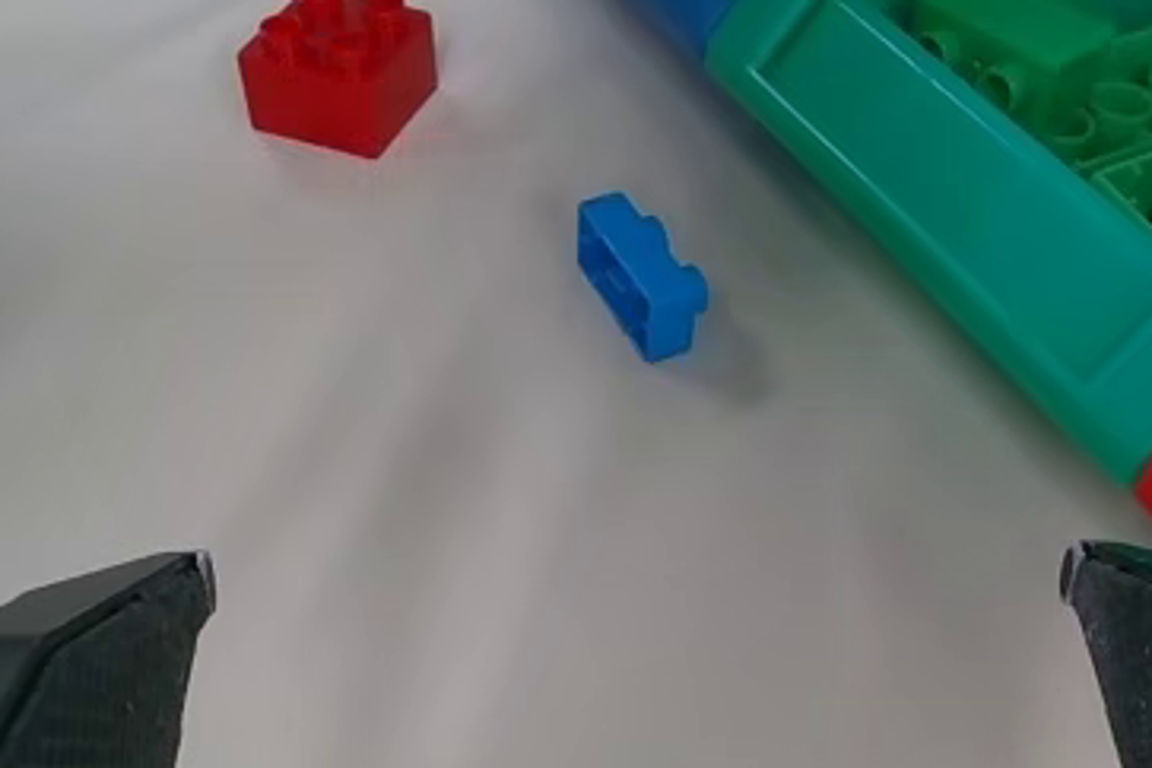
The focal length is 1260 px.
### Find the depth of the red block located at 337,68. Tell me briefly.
255 mm.

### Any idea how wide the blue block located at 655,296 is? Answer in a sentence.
It measures about 15 mm.

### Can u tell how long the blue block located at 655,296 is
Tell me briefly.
Estimated 32 mm.

